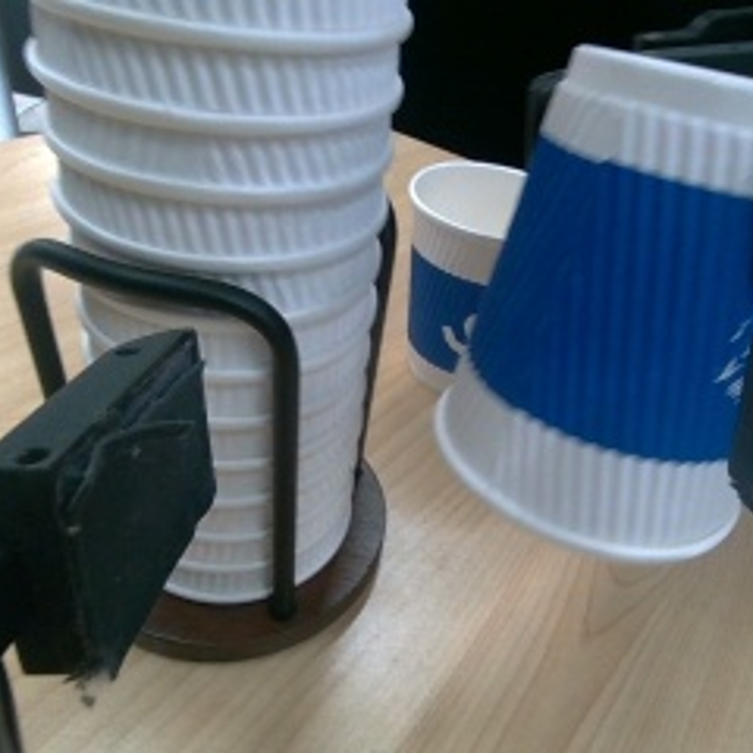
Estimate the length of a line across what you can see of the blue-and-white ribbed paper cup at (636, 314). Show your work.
Real size: about 9.2 cm
Opposite edges: (561, 540), (717, 73)
Size in the image = sqrt((717 - 561)^2 + (540 - 73)^2) = 492 px
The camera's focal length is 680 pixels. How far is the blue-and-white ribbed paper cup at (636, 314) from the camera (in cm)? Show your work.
Depth = focal length * real size / size in the image = 680 * 9.2 / 492 = 12.7 cm
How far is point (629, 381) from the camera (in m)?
0.128
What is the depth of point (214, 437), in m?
0.173
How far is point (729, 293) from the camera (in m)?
0.121
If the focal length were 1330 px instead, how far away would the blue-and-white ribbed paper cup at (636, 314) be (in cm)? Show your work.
Depth = focal length * real size / size in the image = 1330 * 9.2 / 492 = 24.9 cm
